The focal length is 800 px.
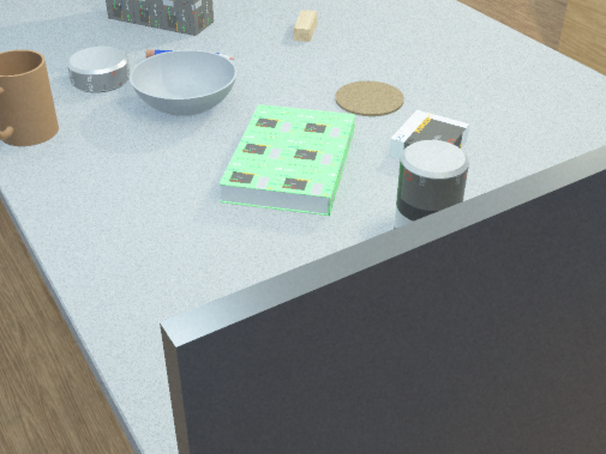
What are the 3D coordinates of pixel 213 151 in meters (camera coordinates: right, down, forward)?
(-0.113, -0.095, 1.006)

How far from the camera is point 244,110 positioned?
108.7 cm

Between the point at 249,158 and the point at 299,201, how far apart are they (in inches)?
3.62

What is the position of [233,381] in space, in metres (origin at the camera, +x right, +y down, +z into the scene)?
(-0.037, 0.082, 0.427)

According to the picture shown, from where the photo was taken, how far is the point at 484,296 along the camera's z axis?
0.52m

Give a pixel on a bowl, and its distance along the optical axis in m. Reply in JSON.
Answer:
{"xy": [184, 80], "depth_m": 1.131}

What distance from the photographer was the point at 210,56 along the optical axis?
1124 millimetres

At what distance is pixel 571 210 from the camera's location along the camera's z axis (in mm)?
518

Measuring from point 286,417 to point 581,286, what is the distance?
0.25 m

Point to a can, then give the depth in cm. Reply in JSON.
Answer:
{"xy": [99, 68], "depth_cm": 110.8}

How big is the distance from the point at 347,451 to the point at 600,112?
2.419ft

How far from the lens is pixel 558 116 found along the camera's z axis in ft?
3.54

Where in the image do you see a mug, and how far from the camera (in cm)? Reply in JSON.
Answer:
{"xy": [19, 98], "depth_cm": 97.3}

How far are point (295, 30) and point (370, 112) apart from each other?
253 mm

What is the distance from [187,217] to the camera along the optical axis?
89.8cm

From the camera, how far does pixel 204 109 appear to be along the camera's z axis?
3.451 feet

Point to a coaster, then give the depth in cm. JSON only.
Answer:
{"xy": [369, 98], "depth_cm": 110.6}

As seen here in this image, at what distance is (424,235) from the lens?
459 millimetres
